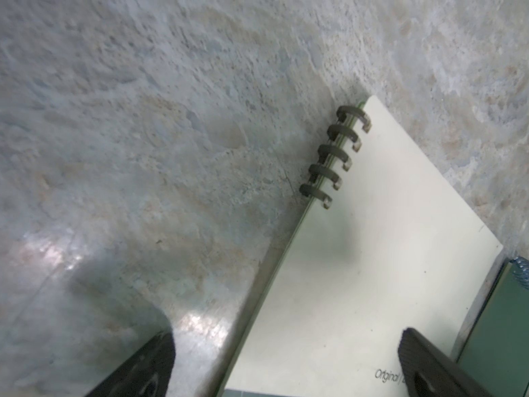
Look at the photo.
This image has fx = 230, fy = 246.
In which direction and by how much should the end effector translate sideways to align with the beige notebook (cm)? Format: JSON Use signs: + is left. -> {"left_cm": -6.2}
How far does the arm still need to advance before the fingertips are even with the beige notebook (cm)? Format: JSON -> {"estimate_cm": 4.9}
